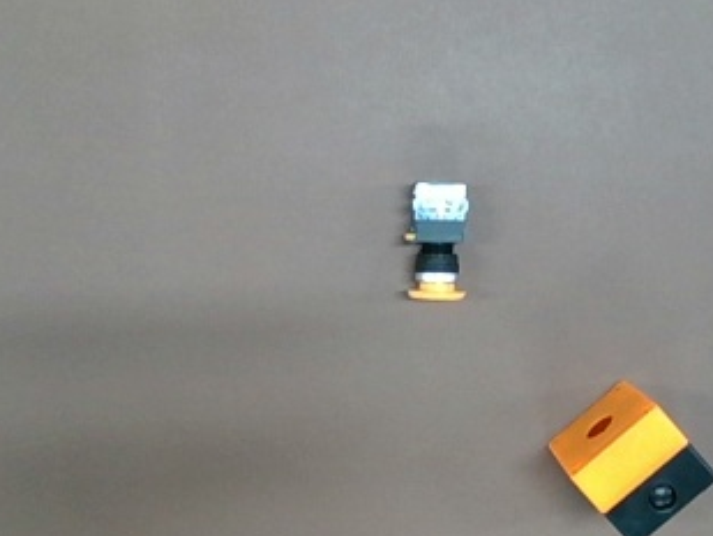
The estimated depth of the spot at pixel x=130, y=121 from the camera is 61 cm.
The camera sees the spot at pixel x=254, y=236 at a depth of 61 cm.
Seen from the camera, the spot at pixel x=467, y=174 lies at a depth of 61 cm.
Measured from the camera, the spot at pixel x=118, y=38 is 60 cm away.
The scene depth at the spot at pixel x=181, y=525 is 63 cm.
